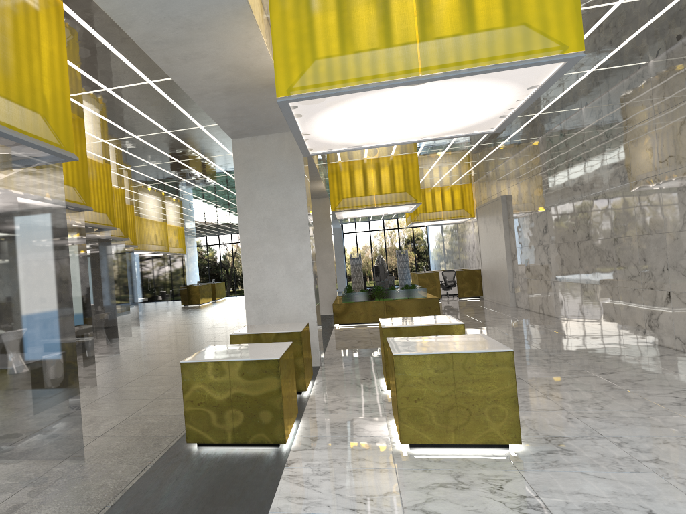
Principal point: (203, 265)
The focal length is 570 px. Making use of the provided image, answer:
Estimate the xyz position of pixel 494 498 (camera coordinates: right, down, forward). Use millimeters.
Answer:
(2658, 2135, 5243)

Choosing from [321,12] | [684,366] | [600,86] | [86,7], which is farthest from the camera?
[600,86]

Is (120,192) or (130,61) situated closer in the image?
(130,61)

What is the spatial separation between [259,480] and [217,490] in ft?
1.64

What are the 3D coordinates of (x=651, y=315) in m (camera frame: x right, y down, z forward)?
(9.77, 1.09, 12.49)

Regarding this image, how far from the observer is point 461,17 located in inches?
234

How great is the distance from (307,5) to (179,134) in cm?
859

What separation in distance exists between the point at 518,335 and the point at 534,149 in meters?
7.66

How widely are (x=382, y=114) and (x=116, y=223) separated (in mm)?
15587

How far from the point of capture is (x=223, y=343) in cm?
1852

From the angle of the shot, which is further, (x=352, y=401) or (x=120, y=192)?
(x=120, y=192)

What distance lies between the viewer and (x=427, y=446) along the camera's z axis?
671 centimetres

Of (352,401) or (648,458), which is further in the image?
(352,401)

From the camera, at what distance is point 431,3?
19.7 feet

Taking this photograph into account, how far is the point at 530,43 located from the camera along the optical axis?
577 cm

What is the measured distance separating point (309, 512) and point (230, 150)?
13.1m

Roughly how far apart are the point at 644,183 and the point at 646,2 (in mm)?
5020

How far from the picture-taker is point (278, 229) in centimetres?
1310

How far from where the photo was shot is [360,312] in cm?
2057

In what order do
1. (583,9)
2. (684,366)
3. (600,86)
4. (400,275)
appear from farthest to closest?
(400,275) → (600,86) → (684,366) → (583,9)

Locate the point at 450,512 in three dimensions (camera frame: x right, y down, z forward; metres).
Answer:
(2.15, 2.17, 5.01)

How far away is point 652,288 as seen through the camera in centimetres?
1234

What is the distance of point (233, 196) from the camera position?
89.9 feet
